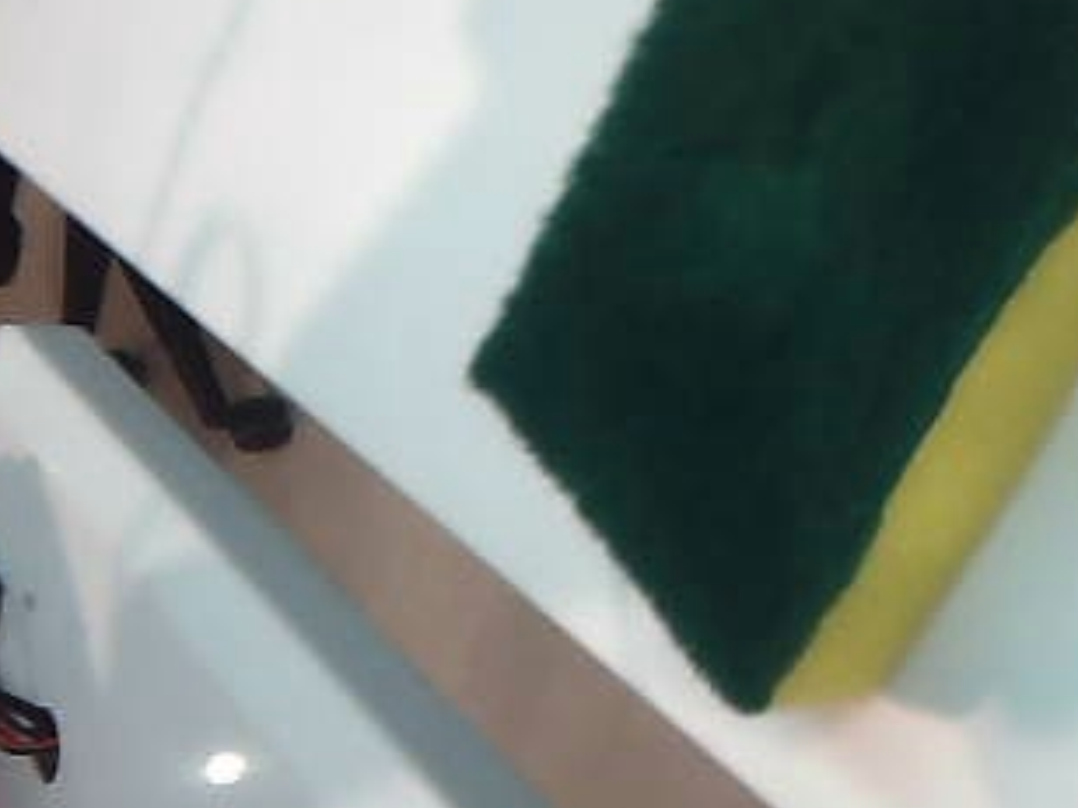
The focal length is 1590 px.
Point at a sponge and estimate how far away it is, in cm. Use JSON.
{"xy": [957, 61], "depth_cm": 16.7}
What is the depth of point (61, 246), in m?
2.007
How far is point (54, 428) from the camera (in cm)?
42.3
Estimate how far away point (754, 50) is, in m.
0.188
